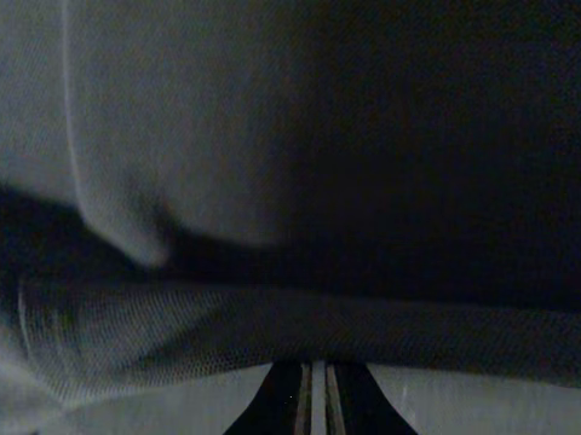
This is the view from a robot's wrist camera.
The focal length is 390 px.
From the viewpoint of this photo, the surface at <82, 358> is 11.1 cm away.
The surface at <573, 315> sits 8.1 cm from the camera.
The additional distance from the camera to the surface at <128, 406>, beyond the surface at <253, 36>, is 2.8 cm.
